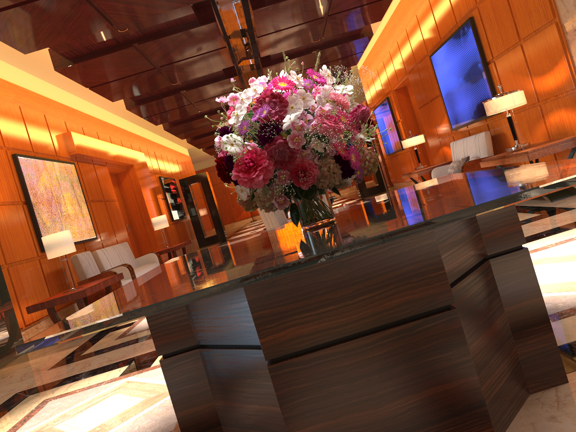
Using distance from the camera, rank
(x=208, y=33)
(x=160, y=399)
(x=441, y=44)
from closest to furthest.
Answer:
1. (x=160, y=399)
2. (x=208, y=33)
3. (x=441, y=44)

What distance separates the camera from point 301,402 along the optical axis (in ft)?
4.27

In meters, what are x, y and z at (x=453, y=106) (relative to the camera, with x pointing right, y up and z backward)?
(2.92, 1.59, -8.82)

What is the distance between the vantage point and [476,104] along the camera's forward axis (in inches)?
310

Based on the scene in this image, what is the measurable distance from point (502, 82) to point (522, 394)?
616 centimetres

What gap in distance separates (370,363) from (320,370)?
0.43 feet

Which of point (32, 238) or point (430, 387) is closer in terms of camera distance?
point (430, 387)

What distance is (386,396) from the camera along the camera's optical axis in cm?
130

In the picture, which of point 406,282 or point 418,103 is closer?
point 406,282

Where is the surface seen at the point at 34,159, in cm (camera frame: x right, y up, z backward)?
(-386, 56, -758)

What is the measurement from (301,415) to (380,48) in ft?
40.2

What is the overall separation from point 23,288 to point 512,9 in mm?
7079

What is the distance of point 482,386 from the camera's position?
150 centimetres

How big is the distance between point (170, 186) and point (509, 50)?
39.4ft

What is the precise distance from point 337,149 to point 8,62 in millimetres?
7878

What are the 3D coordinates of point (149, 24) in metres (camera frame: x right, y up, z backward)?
(-1.69, 2.10, -6.09)

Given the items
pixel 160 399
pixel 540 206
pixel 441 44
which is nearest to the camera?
pixel 160 399

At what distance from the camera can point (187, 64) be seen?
7.75 m

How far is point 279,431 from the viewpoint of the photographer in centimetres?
149

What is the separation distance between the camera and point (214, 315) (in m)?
1.59

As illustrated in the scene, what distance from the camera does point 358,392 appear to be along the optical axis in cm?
130

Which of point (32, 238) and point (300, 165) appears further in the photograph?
point (32, 238)

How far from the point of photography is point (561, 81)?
5.63 m
